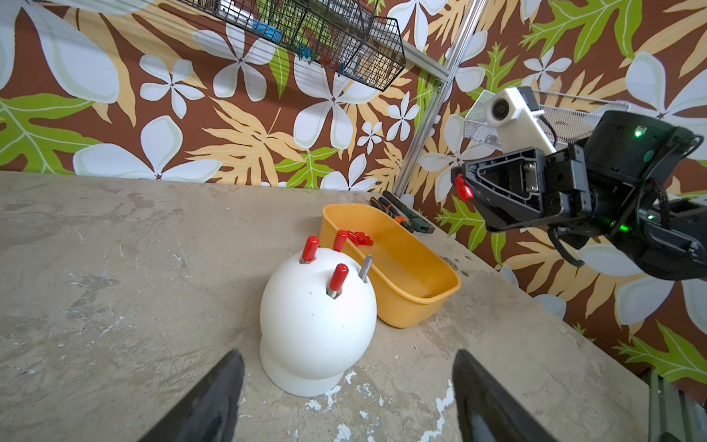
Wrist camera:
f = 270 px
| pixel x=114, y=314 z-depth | 263 millimetres |
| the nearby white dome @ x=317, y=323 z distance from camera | 224 millimetres |
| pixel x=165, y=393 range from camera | 226 millimetres |
